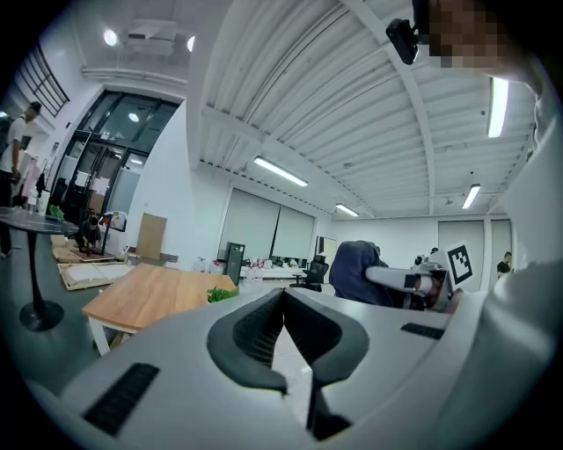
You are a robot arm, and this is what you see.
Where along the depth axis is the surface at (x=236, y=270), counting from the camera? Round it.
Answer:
~3.1 metres
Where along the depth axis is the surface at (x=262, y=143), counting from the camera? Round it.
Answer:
~1.9 metres
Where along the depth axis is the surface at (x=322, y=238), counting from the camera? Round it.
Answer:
~5.4 metres
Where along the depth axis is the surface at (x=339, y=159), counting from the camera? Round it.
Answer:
~2.3 metres
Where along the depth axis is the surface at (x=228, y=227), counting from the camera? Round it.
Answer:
~3.8 metres
